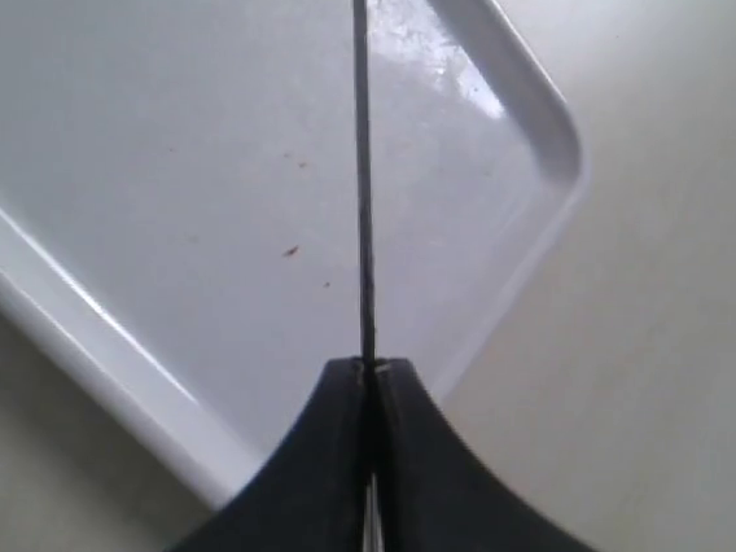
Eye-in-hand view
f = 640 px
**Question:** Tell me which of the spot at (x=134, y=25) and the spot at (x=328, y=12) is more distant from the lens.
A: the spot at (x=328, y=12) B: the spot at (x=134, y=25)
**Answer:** A

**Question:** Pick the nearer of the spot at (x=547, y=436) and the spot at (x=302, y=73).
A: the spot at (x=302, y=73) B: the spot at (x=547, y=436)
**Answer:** A

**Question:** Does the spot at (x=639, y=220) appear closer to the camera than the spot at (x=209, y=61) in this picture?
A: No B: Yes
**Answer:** A

